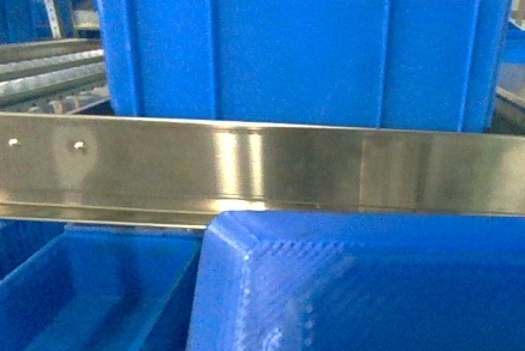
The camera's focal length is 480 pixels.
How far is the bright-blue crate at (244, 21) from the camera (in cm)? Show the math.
Actual size ≈ 30.7 cm
Edges: (102, 21), (505, 21)
Size in the image = 505 - 102 = 403 px
Distance from the camera = focal length × actual size / size in the image = 480 × 30.7 / 403 = 36.6 cm
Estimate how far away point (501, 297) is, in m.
0.08
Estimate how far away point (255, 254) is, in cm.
7.9
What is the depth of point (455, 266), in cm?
7.8
